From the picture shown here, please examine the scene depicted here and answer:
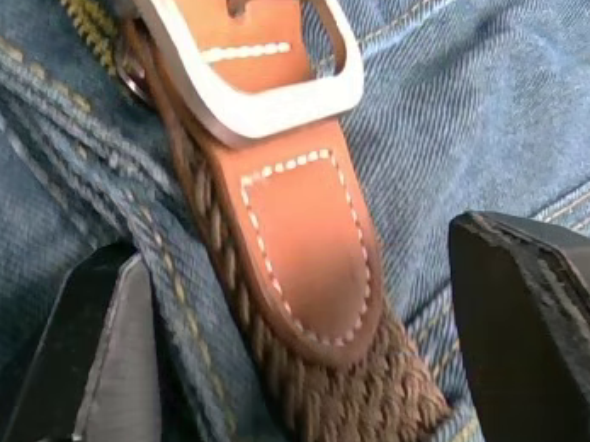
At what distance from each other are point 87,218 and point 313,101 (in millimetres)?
40

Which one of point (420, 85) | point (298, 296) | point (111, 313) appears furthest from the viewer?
point (420, 85)

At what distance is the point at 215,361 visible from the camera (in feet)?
0.30

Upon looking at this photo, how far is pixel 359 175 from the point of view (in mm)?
126

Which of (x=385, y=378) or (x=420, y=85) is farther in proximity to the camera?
(x=420, y=85)

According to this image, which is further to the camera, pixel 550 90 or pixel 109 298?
pixel 550 90

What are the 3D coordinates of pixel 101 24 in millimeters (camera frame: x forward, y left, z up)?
(102, 30, 30)

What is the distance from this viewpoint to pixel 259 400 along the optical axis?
95mm

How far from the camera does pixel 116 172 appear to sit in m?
0.10

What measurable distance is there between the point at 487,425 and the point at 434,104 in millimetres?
74

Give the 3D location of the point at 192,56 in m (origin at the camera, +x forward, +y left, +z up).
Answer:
(0.092, 0.014, 0.022)

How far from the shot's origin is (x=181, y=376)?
0.09 metres

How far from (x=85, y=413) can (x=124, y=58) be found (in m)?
0.06

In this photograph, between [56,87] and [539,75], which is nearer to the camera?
[56,87]

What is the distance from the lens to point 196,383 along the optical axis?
0.295 ft

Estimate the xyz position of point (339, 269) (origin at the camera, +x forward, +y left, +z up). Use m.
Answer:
(0.105, -0.007, -0.008)

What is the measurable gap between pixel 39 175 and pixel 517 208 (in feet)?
0.34

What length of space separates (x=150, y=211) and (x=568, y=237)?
0.06m

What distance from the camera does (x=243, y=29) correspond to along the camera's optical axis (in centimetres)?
10.7

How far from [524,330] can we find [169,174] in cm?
5.3

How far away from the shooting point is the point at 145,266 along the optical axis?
0.09 meters

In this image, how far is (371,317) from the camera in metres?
0.11

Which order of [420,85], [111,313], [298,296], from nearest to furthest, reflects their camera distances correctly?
[111,313] < [298,296] < [420,85]
